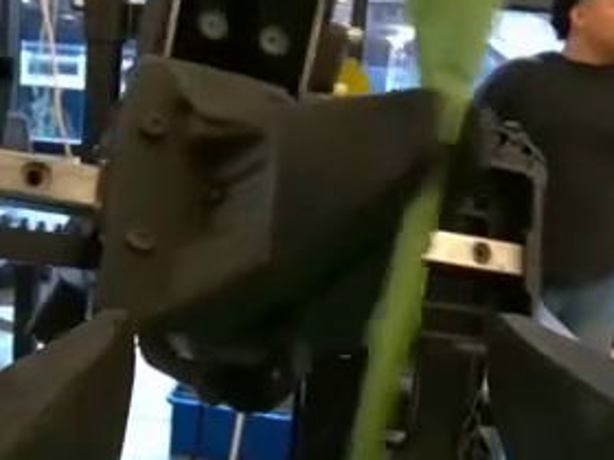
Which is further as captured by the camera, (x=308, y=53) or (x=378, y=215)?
(x=308, y=53)

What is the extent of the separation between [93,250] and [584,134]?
5.887 ft

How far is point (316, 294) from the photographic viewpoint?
4.23 inches

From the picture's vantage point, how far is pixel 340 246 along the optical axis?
0.320ft

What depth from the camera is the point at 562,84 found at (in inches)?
69.90

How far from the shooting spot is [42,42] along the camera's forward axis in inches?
116.69

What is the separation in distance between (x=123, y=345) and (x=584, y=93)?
6.102ft

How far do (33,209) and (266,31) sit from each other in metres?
0.077

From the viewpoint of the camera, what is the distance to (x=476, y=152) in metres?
0.090

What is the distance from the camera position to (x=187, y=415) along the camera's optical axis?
7.901 feet

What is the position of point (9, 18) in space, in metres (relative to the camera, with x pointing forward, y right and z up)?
(2.941, -1.282, 0.912)

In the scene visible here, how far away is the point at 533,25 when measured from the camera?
3121 mm

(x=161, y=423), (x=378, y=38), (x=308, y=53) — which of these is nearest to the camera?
(x=308, y=53)

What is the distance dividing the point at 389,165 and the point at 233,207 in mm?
43

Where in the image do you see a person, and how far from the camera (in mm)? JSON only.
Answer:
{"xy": [597, 95], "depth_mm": 1783}

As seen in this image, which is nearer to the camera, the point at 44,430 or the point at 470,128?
the point at 44,430

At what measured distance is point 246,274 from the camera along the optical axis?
0.357ft

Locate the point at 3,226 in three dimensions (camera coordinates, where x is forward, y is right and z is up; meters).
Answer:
(0.137, -0.061, 0.001)
